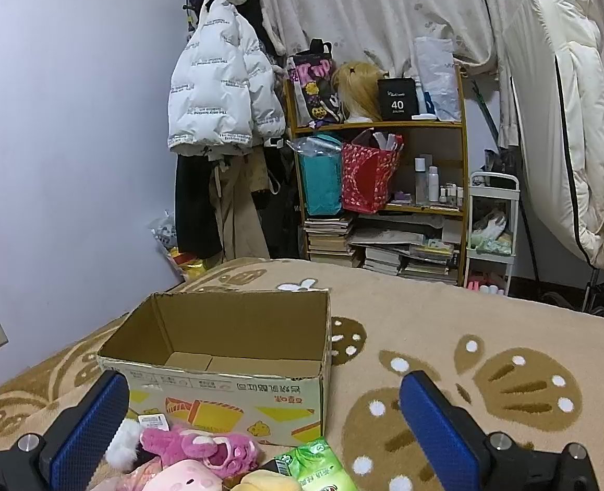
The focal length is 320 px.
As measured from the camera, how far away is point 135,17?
3.705ft

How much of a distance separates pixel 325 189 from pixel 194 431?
1.084m

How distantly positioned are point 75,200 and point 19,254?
322 mm

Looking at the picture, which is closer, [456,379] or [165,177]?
[456,379]

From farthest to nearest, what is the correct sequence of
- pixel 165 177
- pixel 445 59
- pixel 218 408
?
pixel 165 177, pixel 445 59, pixel 218 408

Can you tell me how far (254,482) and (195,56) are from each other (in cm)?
126.5

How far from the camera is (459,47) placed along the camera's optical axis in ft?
3.242

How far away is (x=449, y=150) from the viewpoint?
4.081ft

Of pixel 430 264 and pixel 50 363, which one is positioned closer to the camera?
pixel 50 363

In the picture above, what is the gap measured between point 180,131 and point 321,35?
0.806 meters

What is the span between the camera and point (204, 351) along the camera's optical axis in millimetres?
437

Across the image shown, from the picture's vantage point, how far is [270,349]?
0.419 m

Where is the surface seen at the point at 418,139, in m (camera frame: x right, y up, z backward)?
(0.502, 0.457, -1.264)

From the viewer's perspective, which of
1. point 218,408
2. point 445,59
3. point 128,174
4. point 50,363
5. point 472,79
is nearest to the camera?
point 218,408

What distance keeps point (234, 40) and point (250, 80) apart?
19.5 cm

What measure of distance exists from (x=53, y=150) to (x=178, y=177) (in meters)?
0.562

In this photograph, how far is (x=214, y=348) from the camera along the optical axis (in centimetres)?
43.1

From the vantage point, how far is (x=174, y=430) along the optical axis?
0.286 metres

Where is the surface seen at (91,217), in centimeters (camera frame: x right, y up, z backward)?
(-86.7, 13.9, -112.9)

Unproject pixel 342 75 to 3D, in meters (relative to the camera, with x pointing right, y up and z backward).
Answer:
(0.178, 0.688, -1.171)

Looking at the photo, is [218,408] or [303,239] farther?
[303,239]

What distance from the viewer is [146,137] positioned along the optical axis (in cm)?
131.0

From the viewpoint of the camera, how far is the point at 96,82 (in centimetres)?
105.4
